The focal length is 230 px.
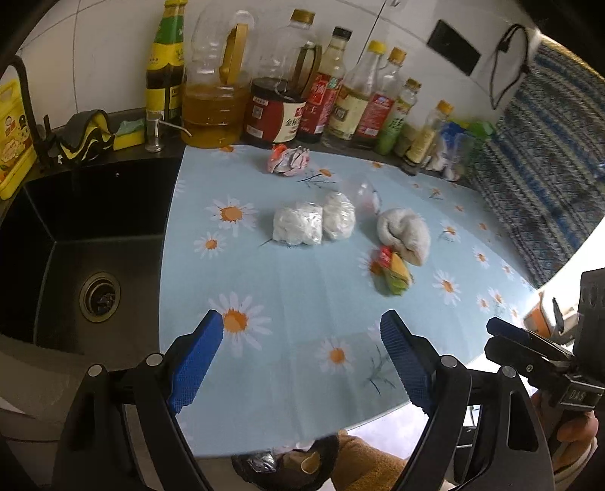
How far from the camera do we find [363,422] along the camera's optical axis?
176 mm

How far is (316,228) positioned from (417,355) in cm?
19.9

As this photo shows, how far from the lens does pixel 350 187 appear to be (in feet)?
1.01

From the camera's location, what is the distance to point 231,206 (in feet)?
0.93

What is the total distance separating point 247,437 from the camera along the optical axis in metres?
0.15

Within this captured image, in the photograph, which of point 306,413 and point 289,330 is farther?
point 289,330

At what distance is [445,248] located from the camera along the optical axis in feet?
1.20

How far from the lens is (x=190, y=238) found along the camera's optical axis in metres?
0.24

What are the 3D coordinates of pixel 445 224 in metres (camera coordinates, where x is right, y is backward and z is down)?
(0.293, -0.415, -0.059)

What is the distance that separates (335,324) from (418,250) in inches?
5.68

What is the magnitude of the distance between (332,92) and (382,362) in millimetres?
425

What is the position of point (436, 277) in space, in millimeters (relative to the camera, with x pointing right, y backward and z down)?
(201, -313, 38)

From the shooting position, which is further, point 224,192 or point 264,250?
point 224,192

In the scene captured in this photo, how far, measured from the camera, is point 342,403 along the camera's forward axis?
7.23 inches

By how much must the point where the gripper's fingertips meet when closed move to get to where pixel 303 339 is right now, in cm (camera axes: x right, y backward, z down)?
(0.0, -8.2, 4.8)

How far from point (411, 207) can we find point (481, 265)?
19.8 centimetres

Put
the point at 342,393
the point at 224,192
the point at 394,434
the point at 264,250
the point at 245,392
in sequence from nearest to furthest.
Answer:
1. the point at 245,392
2. the point at 342,393
3. the point at 264,250
4. the point at 224,192
5. the point at 394,434

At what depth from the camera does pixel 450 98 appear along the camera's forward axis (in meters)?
0.42

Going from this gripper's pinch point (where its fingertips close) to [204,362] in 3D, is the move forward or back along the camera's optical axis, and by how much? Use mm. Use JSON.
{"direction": "back", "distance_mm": 43}

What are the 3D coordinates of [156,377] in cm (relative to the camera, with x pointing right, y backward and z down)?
(-5.1, -6.0, 4.3)

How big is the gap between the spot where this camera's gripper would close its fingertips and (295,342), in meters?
0.09

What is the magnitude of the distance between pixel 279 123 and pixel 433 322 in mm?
379

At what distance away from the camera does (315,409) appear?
0.574ft

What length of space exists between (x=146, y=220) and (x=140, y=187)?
0.08 meters

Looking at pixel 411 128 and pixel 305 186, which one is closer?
pixel 305 186

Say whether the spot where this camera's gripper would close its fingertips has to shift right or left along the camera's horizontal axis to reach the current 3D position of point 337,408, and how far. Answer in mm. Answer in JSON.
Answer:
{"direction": "right", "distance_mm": 31}

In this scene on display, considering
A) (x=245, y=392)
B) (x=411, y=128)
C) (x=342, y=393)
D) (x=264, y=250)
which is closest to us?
(x=245, y=392)
